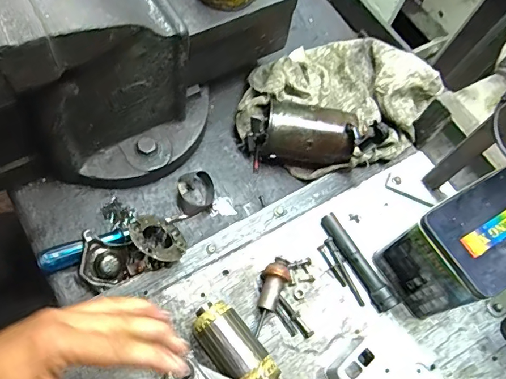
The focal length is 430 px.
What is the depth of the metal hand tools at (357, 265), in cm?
51.0
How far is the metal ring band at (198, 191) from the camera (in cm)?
56.5
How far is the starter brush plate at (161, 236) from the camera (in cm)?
51.3
